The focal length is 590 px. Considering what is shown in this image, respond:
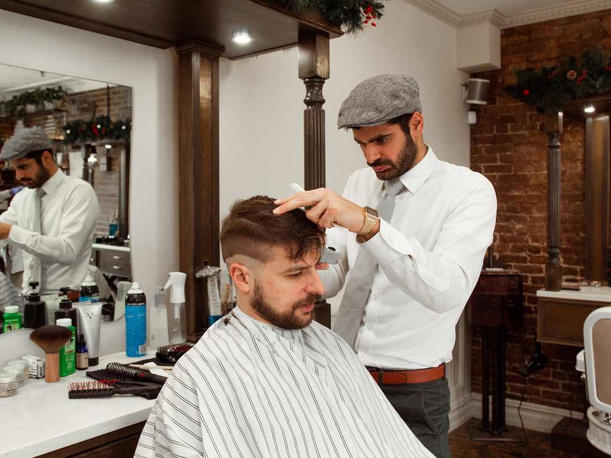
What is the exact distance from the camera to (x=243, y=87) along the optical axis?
2.69 meters

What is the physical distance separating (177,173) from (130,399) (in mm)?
1013

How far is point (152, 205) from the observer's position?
2.34m

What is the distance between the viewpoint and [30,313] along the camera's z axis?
195cm

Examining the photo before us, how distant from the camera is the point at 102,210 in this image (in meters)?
2.17

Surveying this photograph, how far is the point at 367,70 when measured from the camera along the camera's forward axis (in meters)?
3.57

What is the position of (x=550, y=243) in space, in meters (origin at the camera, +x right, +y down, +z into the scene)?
(1.67, 0.10, 4.10)

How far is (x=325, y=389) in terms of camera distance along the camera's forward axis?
1.46m

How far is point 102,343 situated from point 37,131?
80 centimetres

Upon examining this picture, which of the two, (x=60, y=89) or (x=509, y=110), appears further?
(x=509, y=110)

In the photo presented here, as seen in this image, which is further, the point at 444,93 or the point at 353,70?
the point at 444,93

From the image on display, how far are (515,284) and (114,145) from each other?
3010 mm

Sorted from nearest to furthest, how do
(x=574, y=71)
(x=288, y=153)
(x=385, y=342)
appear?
(x=385, y=342)
(x=288, y=153)
(x=574, y=71)

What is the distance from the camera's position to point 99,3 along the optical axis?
185cm

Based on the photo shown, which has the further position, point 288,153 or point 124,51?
point 288,153

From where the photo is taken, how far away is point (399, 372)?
1.77 metres

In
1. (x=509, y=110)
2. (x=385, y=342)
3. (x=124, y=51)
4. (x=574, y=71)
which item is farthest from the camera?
(x=509, y=110)

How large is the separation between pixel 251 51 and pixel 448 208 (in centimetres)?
117

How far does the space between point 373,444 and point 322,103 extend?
4.46ft

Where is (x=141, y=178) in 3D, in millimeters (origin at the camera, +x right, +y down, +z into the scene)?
(-642, -198, 2302)

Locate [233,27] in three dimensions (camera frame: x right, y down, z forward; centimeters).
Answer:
(-26, -73, 216)

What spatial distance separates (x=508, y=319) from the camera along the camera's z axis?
13.7ft

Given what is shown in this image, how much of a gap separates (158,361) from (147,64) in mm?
1132
